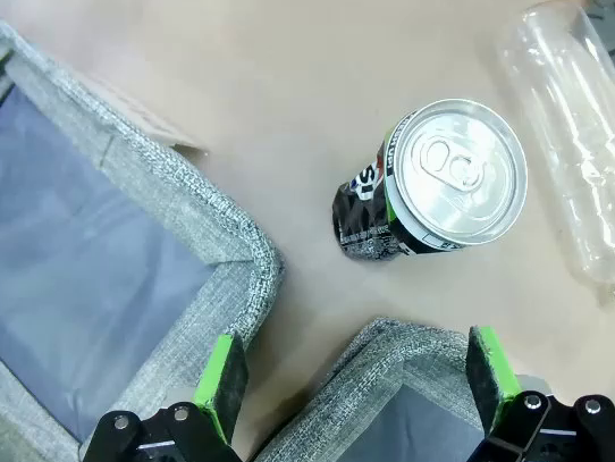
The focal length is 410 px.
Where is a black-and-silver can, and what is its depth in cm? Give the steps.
Position in the image: (441, 187)
Edge pixels: (418, 110), (436, 250)
Apparent size = √((436 − 418)² + (250 − 110)²) = 141 px
Real size ≈ 5.0 cm
Distance = focal length × real size / apparent size = 410 × 5.0 / 141 = 14.5 cm
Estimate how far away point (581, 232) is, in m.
0.284
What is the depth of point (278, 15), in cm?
27.6
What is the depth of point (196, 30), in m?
0.266
